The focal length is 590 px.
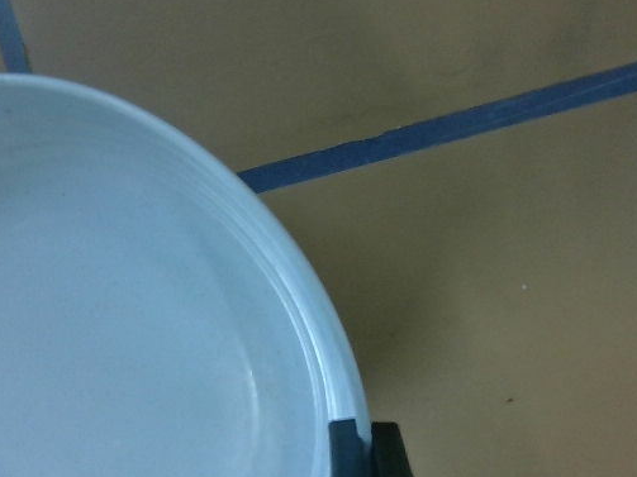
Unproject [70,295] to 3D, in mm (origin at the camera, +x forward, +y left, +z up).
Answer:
(194, 82, -19)

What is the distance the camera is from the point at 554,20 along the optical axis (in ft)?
0.675

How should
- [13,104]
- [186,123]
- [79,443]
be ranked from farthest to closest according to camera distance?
[186,123]
[79,443]
[13,104]

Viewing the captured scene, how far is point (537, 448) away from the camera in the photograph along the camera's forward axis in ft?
0.758

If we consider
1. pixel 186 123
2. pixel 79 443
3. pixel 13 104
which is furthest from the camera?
pixel 186 123

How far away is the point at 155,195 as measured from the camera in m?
0.183

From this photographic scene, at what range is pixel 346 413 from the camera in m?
0.161

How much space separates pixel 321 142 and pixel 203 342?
0.085 meters

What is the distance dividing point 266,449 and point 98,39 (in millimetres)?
162

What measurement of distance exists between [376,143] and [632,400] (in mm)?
139

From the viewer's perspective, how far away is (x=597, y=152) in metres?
0.211

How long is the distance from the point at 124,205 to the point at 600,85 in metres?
0.167

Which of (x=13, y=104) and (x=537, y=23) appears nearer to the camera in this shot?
(x=13, y=104)

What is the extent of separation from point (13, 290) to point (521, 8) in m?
0.198

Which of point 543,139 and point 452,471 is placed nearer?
point 543,139

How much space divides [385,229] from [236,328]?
0.230 feet

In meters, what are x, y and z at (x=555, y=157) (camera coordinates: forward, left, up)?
(0.213, -0.086, 0.029)

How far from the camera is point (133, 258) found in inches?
7.48

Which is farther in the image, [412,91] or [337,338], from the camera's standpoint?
[412,91]

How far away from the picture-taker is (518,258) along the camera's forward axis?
22.0 cm

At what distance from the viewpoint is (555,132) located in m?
0.212

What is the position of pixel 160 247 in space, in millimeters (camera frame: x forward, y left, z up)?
(188, 51, -3)

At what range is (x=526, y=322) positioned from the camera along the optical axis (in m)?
0.224
